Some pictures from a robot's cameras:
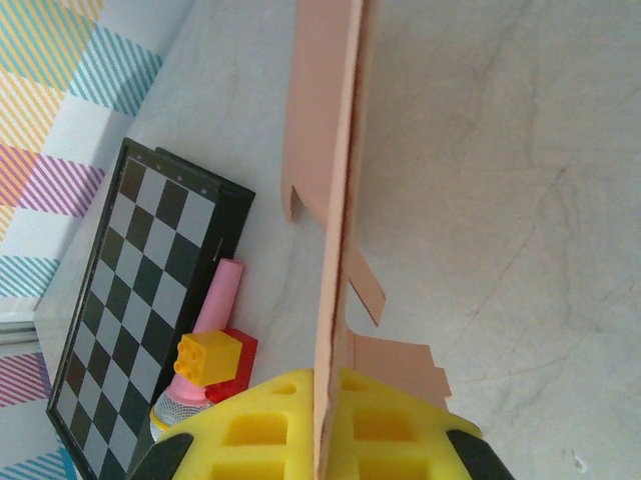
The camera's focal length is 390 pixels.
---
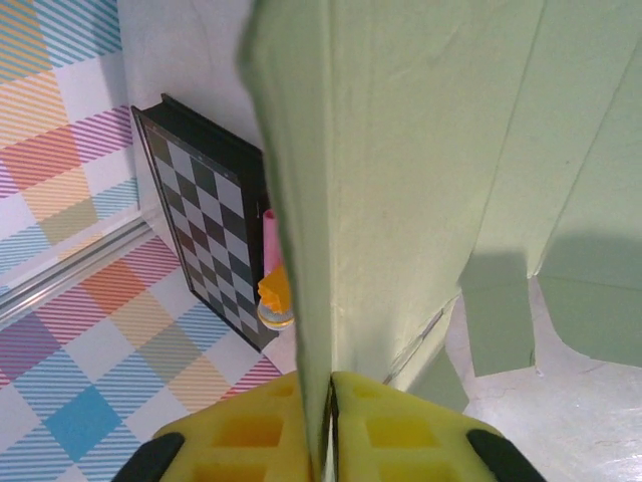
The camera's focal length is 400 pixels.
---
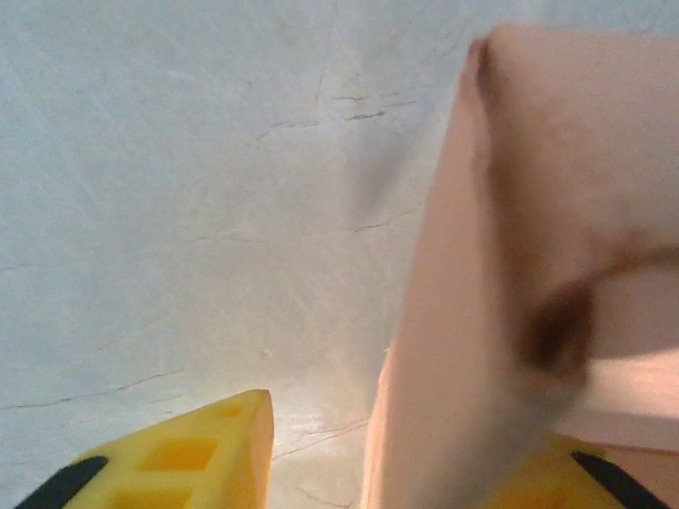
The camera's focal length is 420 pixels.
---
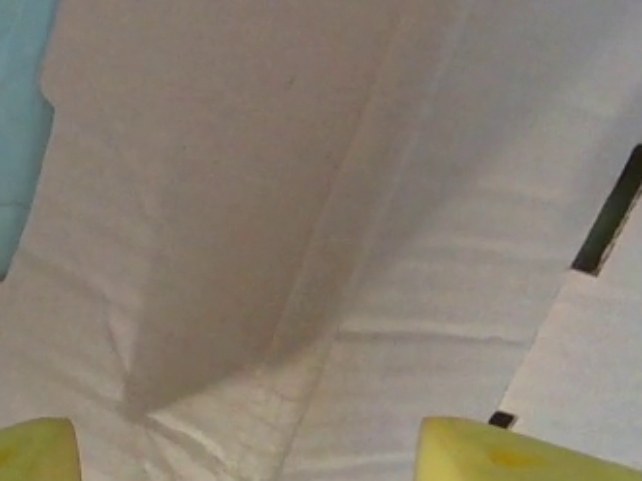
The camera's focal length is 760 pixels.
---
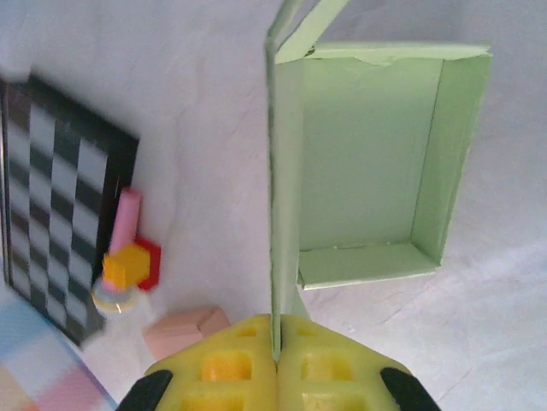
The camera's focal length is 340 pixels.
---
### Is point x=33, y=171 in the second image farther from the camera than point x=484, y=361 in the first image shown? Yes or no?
Yes

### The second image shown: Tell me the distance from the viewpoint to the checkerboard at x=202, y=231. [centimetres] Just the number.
50.3

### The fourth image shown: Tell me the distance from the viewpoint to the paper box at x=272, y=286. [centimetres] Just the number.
8.6

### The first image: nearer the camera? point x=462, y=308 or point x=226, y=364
point x=462, y=308

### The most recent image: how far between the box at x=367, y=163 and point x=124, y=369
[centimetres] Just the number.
54.2

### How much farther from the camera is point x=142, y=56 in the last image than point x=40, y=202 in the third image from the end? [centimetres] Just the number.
23.7

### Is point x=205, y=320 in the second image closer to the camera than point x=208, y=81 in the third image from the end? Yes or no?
No

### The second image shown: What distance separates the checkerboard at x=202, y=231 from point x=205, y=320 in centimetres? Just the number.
36.3

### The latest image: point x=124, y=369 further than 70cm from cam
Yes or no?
No

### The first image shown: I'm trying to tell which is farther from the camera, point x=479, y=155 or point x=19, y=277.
point x=19, y=277

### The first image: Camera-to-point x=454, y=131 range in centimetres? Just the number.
26.1

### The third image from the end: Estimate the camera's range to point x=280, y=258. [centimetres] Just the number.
10.4

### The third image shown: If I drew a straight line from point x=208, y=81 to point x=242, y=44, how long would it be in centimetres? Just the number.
1.1

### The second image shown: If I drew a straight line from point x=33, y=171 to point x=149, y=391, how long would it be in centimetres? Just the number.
42.5

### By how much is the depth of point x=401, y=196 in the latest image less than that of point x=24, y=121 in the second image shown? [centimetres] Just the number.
21.3

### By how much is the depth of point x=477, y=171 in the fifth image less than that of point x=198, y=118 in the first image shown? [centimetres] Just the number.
18.6

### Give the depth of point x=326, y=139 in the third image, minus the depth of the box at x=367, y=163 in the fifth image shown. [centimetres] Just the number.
-13.5

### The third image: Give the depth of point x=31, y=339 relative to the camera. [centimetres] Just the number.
9.9

